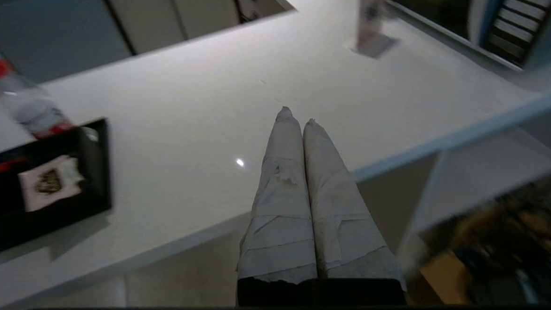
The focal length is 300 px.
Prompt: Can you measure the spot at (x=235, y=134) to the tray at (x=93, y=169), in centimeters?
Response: 24.7 cm.

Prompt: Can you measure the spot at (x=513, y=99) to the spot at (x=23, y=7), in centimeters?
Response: 214.1 cm.

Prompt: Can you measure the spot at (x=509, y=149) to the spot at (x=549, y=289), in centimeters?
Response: 40.3 cm.

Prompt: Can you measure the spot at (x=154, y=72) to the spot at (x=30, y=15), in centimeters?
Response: 140.8 cm.

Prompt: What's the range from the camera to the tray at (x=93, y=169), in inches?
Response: 19.3 in.

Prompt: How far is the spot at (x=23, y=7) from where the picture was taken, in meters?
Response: 1.571 m.

